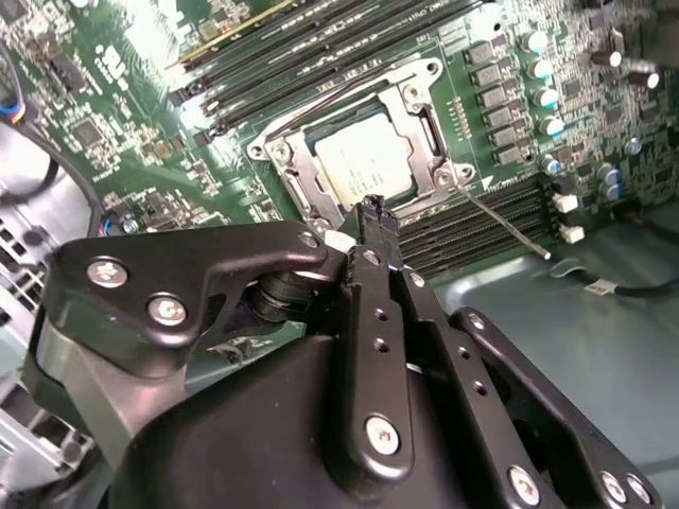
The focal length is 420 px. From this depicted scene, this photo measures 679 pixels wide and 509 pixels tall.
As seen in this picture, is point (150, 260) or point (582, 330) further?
point (582, 330)

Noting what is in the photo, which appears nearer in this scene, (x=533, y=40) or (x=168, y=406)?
(x=168, y=406)

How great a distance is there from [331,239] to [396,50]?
0.11 m

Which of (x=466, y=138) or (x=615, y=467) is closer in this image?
(x=615, y=467)

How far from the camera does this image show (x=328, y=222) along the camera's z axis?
0.750 feet

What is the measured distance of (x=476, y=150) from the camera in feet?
0.70

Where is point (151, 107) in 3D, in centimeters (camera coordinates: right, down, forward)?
(-9.2, -7.1, 20.5)

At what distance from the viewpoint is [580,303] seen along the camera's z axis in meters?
0.21

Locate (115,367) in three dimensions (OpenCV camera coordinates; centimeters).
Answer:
(-3.6, 1.9, 6.8)

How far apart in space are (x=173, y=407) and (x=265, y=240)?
0.05m

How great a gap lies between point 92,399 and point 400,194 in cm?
18.2

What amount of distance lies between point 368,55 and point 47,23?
0.14m

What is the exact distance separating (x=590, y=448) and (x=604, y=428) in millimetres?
89

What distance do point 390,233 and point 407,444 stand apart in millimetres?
96

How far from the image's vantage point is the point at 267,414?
6.5cm

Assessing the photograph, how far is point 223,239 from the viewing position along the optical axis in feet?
0.31

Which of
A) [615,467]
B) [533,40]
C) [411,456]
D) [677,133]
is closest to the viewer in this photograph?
[411,456]

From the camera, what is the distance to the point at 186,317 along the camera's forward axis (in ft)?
0.23

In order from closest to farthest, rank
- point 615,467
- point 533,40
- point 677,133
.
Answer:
point 615,467
point 533,40
point 677,133

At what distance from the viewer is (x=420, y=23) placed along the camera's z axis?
18.5 cm

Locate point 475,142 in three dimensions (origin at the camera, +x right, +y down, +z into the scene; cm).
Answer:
(7.0, -5.6, 21.2)

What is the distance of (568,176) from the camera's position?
0.683 ft

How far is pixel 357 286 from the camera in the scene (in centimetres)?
10.2
